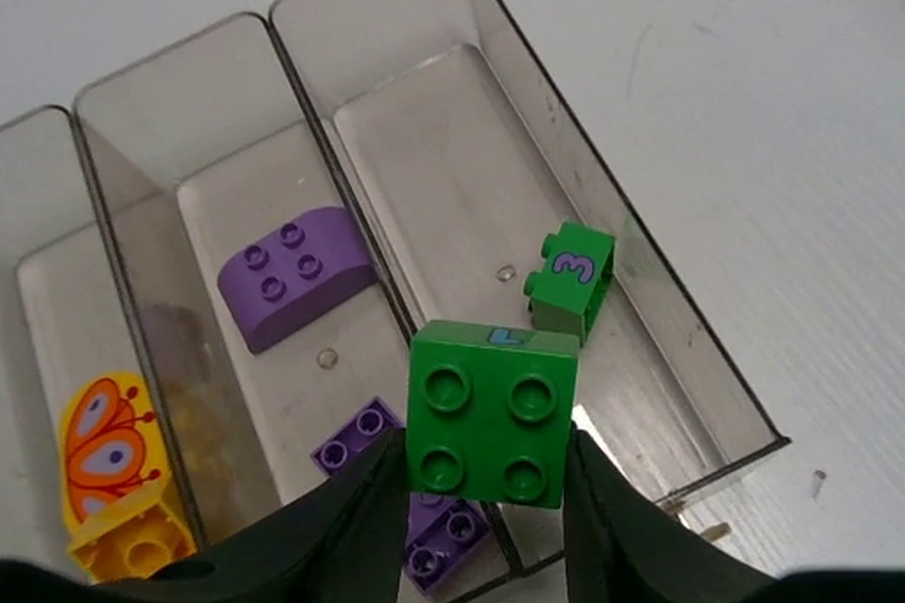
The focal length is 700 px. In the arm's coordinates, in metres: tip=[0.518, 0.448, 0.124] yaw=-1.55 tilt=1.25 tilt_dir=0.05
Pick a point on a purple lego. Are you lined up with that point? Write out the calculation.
Purple lego: pixel (290, 278)
Where the gripper would land if lowered straight down: (487, 446)
Offset right in the image ≈ -0.089 m
Offset up in the image ≈ 0.088 m
Image right, in the arm's axes = (cos(yaw), sin(yaw)) = (cos(-1.55), sin(-1.55)) = (0.021, -1.000)
Image up, in the arm's axes = (-sin(yaw), cos(yaw)) = (1.000, 0.021)
Move = offset right · image right + offset up · image up = -0.089 · (0.021, -1.000) + 0.088 · (1.000, 0.021) = (0.086, 0.091) m
Goal = tip + move = (0.518, 0.448) + (0.086, 0.091) = (0.604, 0.539) m
Length of the move = √(0.086² + 0.091²) = 0.125 m
Lined up (within 0.02 m)? 0.125 ≥ 0.02, so no
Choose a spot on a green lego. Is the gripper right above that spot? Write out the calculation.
Green lego: pixel (490, 386)
Where the gripper would land if lowered straight down: (487, 446)
Offset right in the image ≈ 0.003 m
Offset up in the image ≈ 0.007 m
Image right, in the arm's axes = (cos(yaw), sin(yaw)) = (cos(-1.55), sin(-1.55)) = (0.021, -1.000)
Image up, in the arm's axes = (-sin(yaw), cos(yaw)) = (1.000, 0.021)
Move = offset right · image right + offset up · image up = 0.003 · (0.021, -1.000) + 0.007 · (1.000, 0.021) = (0.007, -0.003) m
Goal = tip + move = (0.518, 0.448) + (0.007, -0.003) = (0.525, 0.445) m
Length of the move = √(0.007² + (-0.003)²) = 0.008 m
Lined up (within 0.02 m)? 0.008 < 0.02, so yes
